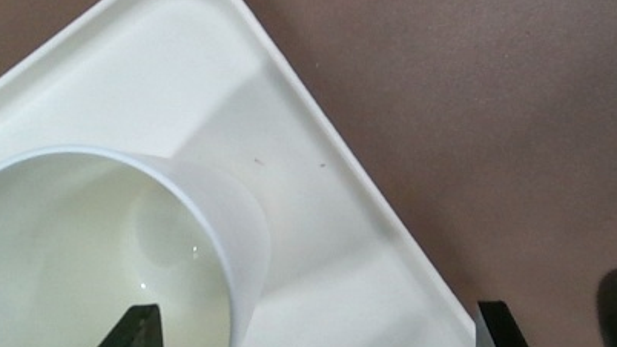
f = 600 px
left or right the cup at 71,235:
Left
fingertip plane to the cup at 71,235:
2.5 centimetres
